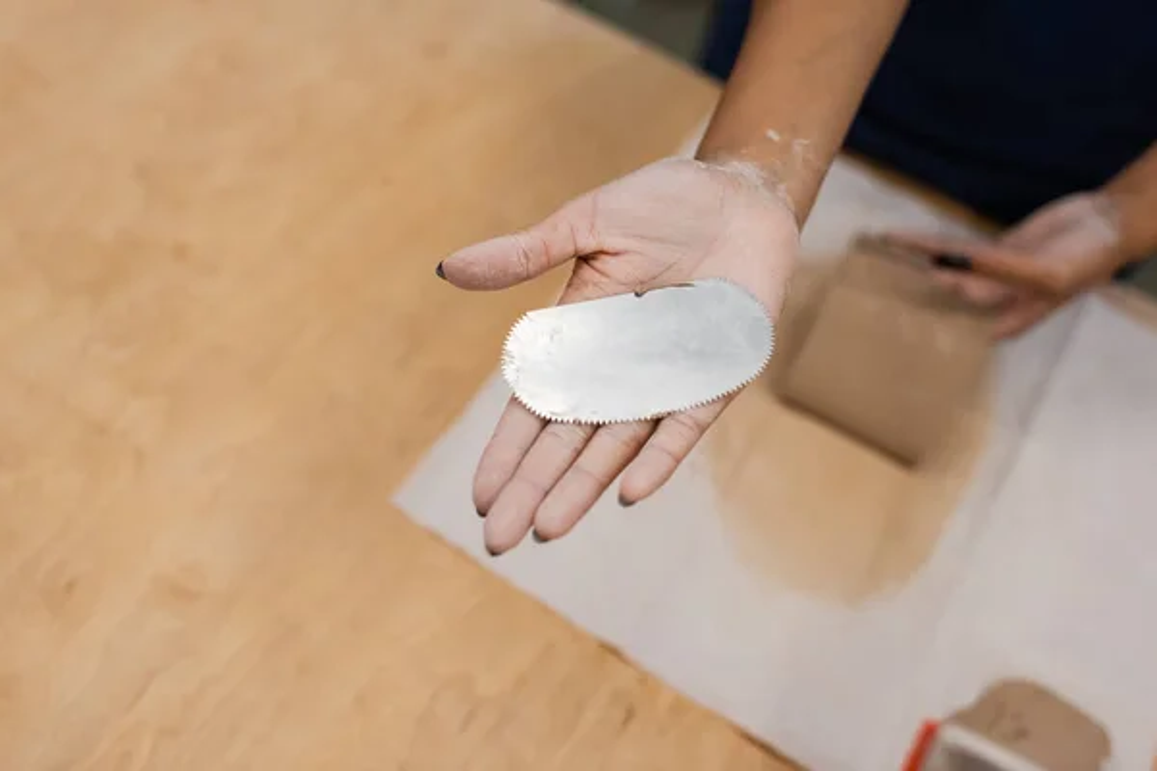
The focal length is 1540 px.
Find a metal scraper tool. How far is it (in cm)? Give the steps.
Pixel: (639, 353)
Edge pixels: (504, 374), (774, 330)
Size in pixels = √((774 − 504)² + (374 − 330)²) = 274 px
Physical size ≈ 11.3 cm
Depth = focal length × physical size ÷ size in pixels = 1540 × 11.3 ÷ 274 = 63.5 cm
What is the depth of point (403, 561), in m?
0.696
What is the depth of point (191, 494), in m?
0.693
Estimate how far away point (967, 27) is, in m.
0.792
